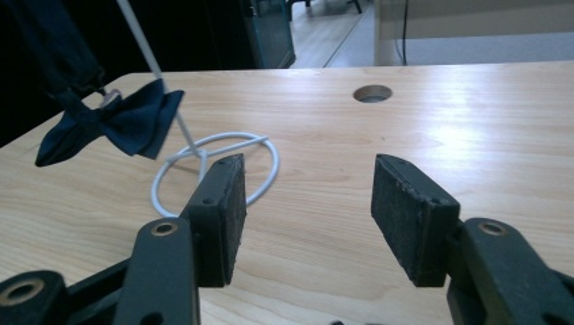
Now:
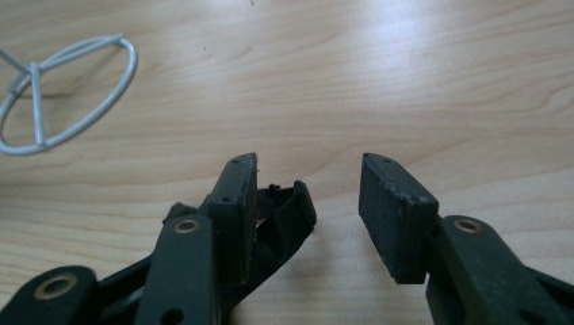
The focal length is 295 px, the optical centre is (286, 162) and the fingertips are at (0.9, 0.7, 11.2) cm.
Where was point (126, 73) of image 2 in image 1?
[272, 172]
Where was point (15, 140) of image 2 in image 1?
[169, 205]
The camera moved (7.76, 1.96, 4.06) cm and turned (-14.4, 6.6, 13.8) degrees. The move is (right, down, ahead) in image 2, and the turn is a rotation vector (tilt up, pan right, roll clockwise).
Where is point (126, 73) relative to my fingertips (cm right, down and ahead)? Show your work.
Match in image 1: (272, 172)
Lens distortion: small
Without the rotation = (272, 172) rotated by (14.4, -6.6, -13.8) degrees = (231, 105)
Shift in x = 231 − 126 = 105 px
Pixels from centre = 231 − 286 = -55 px
Depth = (focal length × move right − pixels from centre × move ahead) / shift = (295 × 7.76 − (-55) × 4.06) / 105 = (2289.2 − (-223.3)) / 105 = 2512.5 / 105 = 23.9 cm
Right of the camera = (x − centre x) × depth / focal length = (126 − 286) × 23.9 / 295 = -13.0 cm
Down from the camera = (y − centre y) × depth / focal length = (73 − 162) × 23.9 / 295 = -7.2 cm
Offset = (right, down, depth) − fingertips = (-13.0, -7.2, 23.9) − (0.9, 0.7, 11.2) = (-13.9, -7.9, 12.7) cm
Between the fingers? no
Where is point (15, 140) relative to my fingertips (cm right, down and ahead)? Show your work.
Match in image 1: (169, 205)
Lens distortion: small
Without the rotation = (169, 205) rotated by (14.4, -6.6, -13.8) degrees = (136, 163)
Shift in x = 136 − 15 = 121 px
Pixels from centre = 136 − 286 = -150 px
Depth = (focal length × move right − pixels from centre × move ahead) / shift = (295 × 7.76 − (-150) × 4.06) / 121 = (2289.2 − (-609)) / 121 = 2898.2 / 121 = 24.0 cm
Right of the camera ≈ -22.2 cm
Down from the camera ≈ -1.8 cm
Offset = (right, down, depth) − fingertips = (-22.2, -1.8, 24.0) − (0.9, 0.7, 11.2) = (-23.1, -2.5, 12.8) cm
Between the fingers? no
